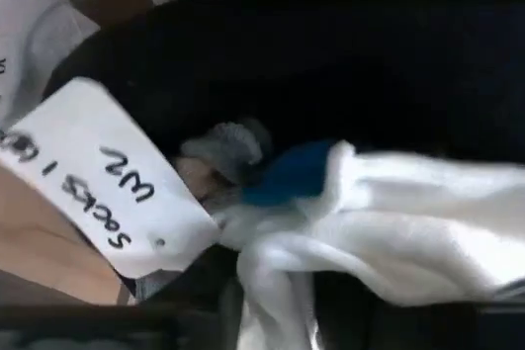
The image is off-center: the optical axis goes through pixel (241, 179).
hey, could you tell me where the white handwritten label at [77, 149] is compared to the gripper's fingertips? i'd like x, y, z in cm, with the camera's axes being x right, y down, z forward.
(-4.8, -2.5, -3.8)
